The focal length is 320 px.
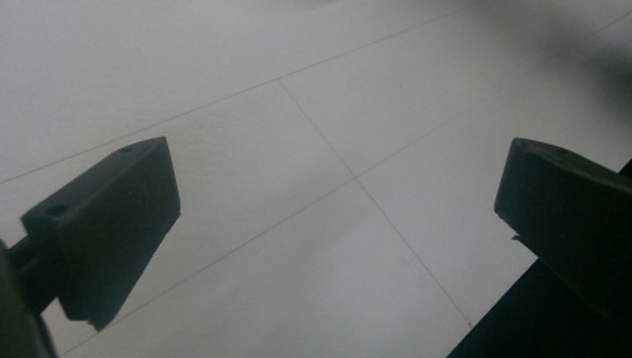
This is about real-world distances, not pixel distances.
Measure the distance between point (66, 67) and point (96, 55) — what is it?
0.062 feet

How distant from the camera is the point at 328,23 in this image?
0.27 m

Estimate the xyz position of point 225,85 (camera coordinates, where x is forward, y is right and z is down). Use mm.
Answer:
(222, -62, -64)

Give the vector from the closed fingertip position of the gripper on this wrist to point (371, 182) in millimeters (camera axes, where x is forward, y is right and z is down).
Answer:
(102, 31, 7)

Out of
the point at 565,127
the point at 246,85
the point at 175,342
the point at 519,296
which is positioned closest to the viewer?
the point at 175,342

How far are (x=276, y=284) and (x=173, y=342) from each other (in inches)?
2.12

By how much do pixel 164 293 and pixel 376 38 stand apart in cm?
24.8

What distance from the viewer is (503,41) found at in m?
0.31

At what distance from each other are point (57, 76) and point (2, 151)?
5.6 centimetres

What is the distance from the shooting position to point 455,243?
20.2 cm

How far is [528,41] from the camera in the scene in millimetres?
322

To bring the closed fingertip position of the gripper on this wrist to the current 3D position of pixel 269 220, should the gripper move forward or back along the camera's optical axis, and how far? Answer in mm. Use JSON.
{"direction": "forward", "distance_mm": 77}

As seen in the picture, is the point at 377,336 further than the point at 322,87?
No

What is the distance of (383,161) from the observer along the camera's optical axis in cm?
22.0

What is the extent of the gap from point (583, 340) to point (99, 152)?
299 mm

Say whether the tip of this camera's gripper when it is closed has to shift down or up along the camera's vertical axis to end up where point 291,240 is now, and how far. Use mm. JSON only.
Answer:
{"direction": "down", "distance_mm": 39}

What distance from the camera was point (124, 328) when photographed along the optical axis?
0.15 meters

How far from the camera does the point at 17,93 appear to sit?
189 millimetres

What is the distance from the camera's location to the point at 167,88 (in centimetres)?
21.2

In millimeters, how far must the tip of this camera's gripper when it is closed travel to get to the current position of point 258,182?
95

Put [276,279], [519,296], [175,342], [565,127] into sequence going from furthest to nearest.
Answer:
[565,127]
[519,296]
[276,279]
[175,342]

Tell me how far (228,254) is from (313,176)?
0.226 feet

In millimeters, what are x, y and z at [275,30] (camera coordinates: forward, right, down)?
(257, -33, -118)

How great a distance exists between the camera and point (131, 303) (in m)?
0.15

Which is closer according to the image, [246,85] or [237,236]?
[237,236]

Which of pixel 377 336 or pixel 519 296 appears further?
pixel 519 296

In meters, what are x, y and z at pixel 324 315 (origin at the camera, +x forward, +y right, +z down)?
(0.167, 0.004, 0.070)
